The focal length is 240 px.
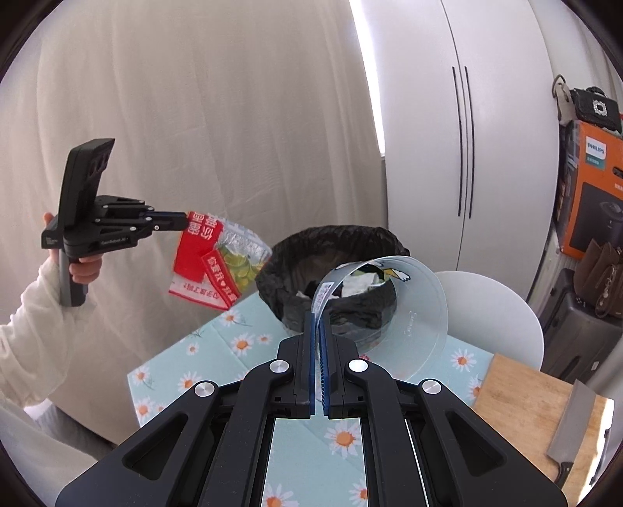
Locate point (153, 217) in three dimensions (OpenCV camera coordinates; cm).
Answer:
(-17.5, -4.7, 22.3)

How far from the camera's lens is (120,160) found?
0.47m

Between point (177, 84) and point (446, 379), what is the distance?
0.99 m

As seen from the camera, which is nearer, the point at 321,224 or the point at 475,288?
the point at 475,288

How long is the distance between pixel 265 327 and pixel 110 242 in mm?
413

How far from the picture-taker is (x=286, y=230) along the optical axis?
3.138 ft

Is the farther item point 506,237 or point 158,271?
point 506,237

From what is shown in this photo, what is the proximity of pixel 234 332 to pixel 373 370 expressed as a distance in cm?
51.7

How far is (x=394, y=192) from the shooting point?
1.36 meters

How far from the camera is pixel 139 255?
0.58 meters

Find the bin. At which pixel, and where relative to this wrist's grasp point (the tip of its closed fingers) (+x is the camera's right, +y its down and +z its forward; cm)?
(295, 266), offset (-3.3, -2.1, 38.6)

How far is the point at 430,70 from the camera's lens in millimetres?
796

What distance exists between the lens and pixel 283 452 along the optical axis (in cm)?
27.9

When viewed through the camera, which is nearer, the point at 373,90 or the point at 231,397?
the point at 231,397

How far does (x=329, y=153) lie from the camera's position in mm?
984

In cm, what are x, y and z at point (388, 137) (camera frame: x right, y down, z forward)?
(44.6, -69.8, 120.0)

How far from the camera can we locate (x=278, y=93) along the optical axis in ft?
2.40

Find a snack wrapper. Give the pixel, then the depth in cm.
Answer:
[218, 261], 27.1 cm

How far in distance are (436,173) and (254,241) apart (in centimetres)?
118.0

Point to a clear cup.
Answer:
[413, 312]
